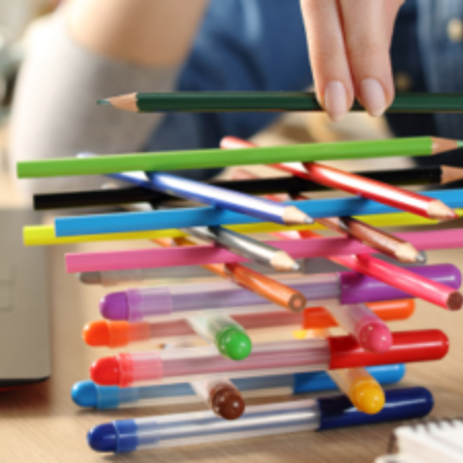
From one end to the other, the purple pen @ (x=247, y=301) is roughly 5.4 in.
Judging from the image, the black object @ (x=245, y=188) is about 6.3 in long.
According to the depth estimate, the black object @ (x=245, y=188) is 18.2 in from the camera.
